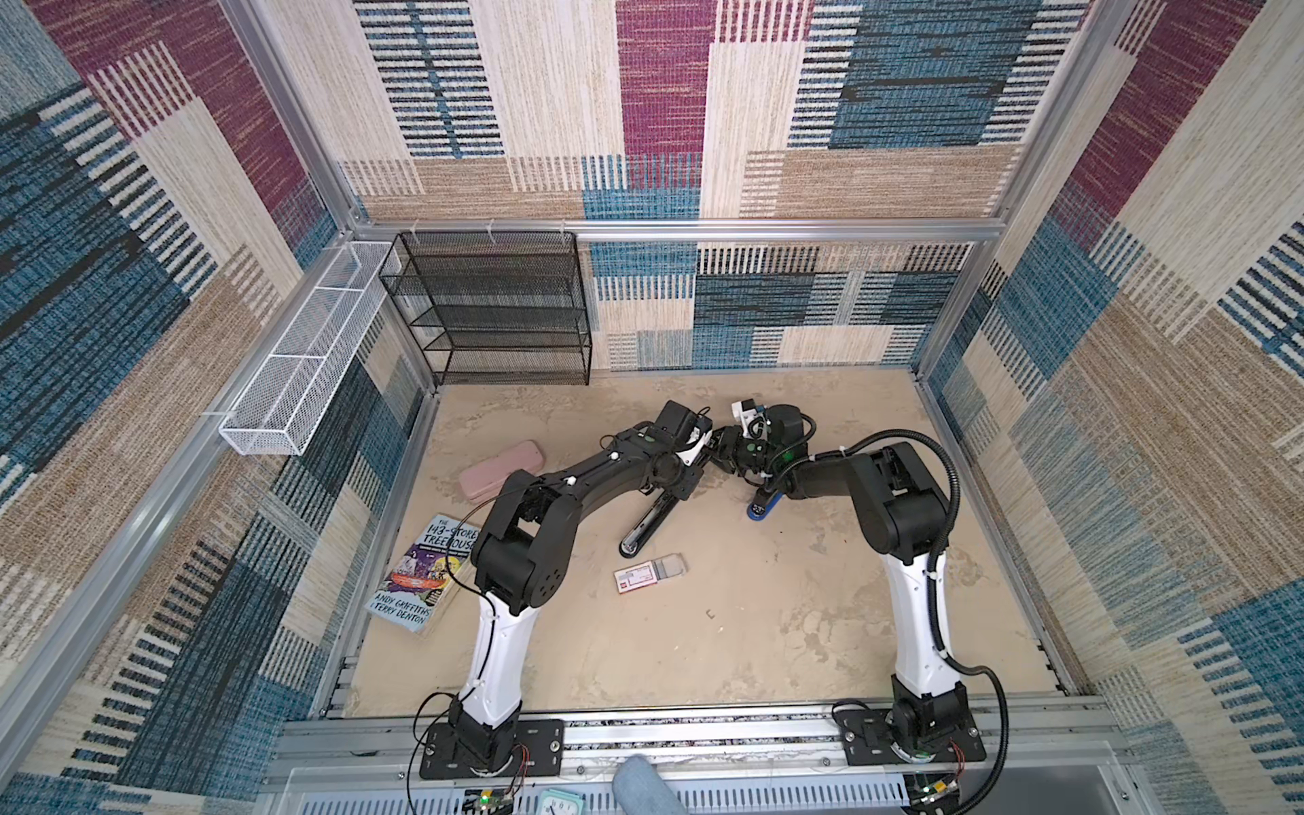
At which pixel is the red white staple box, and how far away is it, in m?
(640, 575), 0.905 m
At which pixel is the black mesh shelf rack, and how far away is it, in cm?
(485, 308), 112.5 cm
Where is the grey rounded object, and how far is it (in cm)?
(640, 788), 68.8 cm
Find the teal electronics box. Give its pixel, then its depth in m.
(557, 801), 0.686 m
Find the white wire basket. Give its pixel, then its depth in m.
(282, 407), 0.718 m
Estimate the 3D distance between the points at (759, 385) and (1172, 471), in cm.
72.1
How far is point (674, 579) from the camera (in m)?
0.913
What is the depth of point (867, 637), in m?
0.854
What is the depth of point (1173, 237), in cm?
66.3
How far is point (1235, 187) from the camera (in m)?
0.592
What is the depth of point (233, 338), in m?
0.696
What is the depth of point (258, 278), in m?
0.743
